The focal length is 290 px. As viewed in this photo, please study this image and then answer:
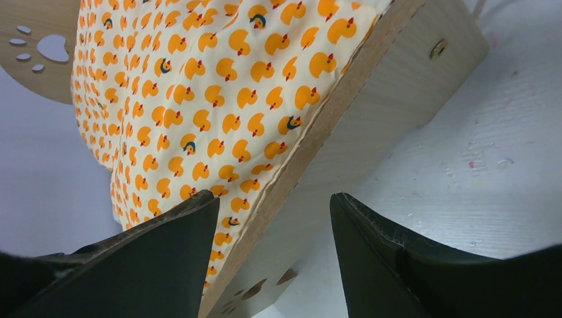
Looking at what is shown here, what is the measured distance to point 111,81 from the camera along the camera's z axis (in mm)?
325

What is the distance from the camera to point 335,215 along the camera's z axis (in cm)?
13.7

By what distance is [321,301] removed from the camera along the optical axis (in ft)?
1.148

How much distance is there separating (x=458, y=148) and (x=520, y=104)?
5.3 cm

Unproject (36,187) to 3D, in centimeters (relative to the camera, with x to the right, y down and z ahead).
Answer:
(-58.9, 6.9, 69.1)

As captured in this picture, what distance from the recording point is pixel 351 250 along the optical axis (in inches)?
4.26

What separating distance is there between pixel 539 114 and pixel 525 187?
55mm

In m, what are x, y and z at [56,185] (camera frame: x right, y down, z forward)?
(-0.561, 0.069, 0.716)

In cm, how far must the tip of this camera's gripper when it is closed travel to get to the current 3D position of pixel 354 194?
18.6

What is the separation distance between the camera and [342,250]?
0.402ft

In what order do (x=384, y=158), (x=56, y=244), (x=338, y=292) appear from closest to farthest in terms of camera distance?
(x=384, y=158) < (x=338, y=292) < (x=56, y=244)

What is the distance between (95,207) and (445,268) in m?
0.889

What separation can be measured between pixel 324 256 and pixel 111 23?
13.94 inches

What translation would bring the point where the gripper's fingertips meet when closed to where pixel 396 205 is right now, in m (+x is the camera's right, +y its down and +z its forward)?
(0.119, 0.028, 0.134)

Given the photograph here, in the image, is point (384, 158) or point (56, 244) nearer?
point (384, 158)

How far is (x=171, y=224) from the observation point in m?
0.092

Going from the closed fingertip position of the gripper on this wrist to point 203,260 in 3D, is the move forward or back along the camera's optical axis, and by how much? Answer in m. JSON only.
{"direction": "back", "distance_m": 0.029}

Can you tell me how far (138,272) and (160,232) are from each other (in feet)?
0.070

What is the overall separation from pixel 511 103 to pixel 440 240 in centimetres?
12.7

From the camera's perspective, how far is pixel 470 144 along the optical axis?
239 mm

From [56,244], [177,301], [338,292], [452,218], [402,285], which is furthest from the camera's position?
[56,244]

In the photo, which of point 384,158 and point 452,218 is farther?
point 384,158

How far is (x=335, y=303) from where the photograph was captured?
0.337 meters

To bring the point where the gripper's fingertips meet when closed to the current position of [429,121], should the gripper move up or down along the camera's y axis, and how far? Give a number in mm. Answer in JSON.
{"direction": "up", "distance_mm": 52}

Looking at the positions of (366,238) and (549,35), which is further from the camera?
(549,35)

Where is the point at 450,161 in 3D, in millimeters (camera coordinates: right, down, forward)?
(150, 2, 249)

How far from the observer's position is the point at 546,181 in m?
0.208
